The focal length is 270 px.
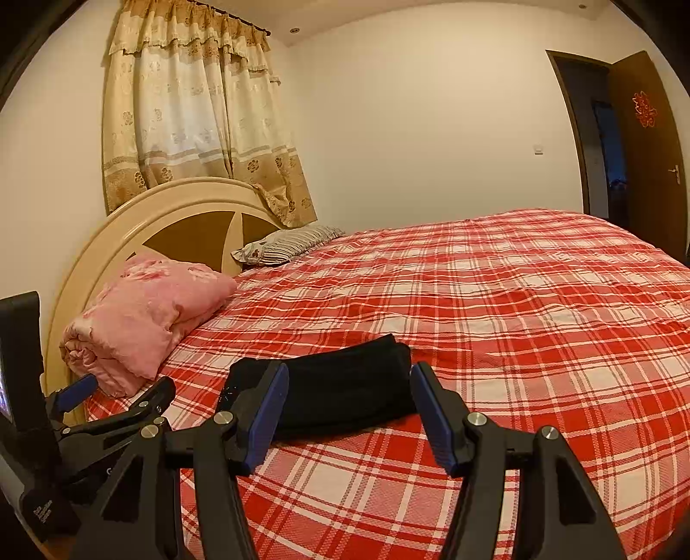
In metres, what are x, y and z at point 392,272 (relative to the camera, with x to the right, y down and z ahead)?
(0.133, -0.072, 0.774)

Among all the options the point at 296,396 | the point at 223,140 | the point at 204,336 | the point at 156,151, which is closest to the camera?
the point at 296,396

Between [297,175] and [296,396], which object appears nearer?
[296,396]

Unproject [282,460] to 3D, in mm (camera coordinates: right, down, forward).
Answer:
(-78, 196, 267)

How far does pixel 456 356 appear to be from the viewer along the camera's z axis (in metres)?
0.38

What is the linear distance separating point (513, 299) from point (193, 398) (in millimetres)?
660

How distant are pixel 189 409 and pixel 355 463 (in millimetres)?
316

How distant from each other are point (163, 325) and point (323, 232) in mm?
1125

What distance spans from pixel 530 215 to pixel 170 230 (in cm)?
177.4

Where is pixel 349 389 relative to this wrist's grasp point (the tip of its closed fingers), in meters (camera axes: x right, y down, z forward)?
(0.002, 0.081, 0.195)

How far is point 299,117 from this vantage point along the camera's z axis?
6.158ft

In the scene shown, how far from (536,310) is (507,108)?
7.190 ft

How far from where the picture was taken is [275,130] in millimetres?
1571

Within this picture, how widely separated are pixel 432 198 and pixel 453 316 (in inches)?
68.64

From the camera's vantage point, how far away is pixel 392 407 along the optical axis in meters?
0.29

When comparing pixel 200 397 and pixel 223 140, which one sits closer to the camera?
pixel 200 397

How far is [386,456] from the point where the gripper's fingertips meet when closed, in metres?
0.18

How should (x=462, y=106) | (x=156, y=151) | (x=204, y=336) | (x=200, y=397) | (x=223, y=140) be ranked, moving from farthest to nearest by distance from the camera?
(x=462, y=106) > (x=223, y=140) > (x=156, y=151) > (x=204, y=336) > (x=200, y=397)

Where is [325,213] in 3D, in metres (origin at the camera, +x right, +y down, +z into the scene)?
(-0.186, -0.706, 2.158)

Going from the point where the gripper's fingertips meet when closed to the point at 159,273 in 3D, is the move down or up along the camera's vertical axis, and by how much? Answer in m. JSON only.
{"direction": "up", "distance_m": 0.104}

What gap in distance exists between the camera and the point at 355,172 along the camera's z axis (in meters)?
2.01

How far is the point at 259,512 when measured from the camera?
20.6 centimetres

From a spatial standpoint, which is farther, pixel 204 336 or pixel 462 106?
pixel 462 106

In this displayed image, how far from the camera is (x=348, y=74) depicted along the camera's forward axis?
5.644ft

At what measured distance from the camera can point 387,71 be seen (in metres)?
1.64

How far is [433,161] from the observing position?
1.85m

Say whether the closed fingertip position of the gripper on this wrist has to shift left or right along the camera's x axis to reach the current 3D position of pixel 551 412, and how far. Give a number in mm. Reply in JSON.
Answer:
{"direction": "right", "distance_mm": 239}
